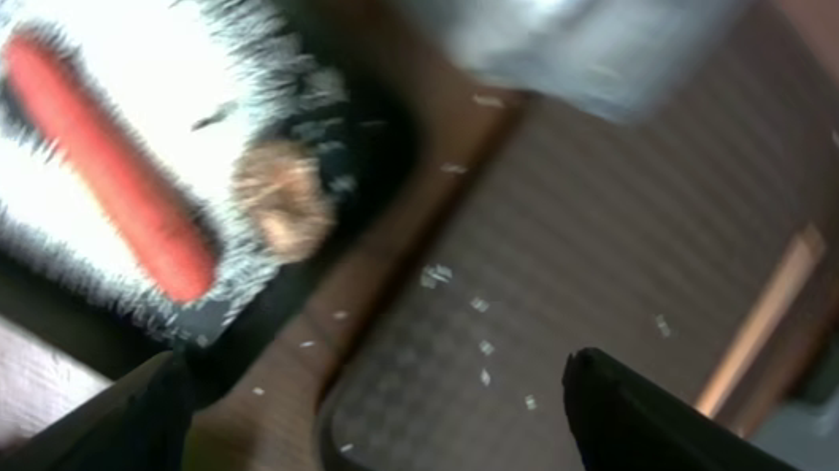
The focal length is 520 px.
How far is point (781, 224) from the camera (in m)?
0.387
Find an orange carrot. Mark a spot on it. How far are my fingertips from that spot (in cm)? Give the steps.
Where the fingertips would meet: pixel (375, 376), depth ~ 9.5 cm
Orange carrot: pixel (141, 203), depth ~ 23.4 cm
Forward = object depth - fingertip depth = 23.4 - 9.5 = 13.9 cm
Right of the fingertips ~ -10.8 cm
Down from the fingertips ~ -2.9 cm
Total distance = sqrt(forward**2 + right**2 + down**2) = sqrt(13.9**2 + (-10.8)**2 + (-2.9)**2) = 17.8 cm
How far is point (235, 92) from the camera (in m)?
0.258
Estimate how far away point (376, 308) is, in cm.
30.4
